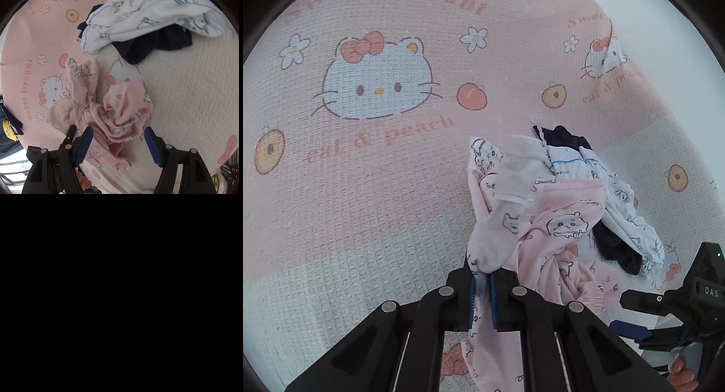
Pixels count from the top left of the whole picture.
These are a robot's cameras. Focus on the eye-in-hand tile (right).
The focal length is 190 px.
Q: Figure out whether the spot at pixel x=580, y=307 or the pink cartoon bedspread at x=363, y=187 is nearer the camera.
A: the spot at pixel x=580, y=307
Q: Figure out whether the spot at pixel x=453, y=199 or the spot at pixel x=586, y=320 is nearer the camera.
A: the spot at pixel x=586, y=320
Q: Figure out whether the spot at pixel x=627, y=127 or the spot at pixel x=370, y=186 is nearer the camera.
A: the spot at pixel x=370, y=186
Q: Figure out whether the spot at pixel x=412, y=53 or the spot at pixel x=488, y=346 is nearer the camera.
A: the spot at pixel x=488, y=346
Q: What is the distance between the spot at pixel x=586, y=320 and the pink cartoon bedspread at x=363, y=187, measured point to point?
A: 21.1 cm
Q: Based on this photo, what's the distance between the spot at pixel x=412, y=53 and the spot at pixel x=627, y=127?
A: 44.1 cm
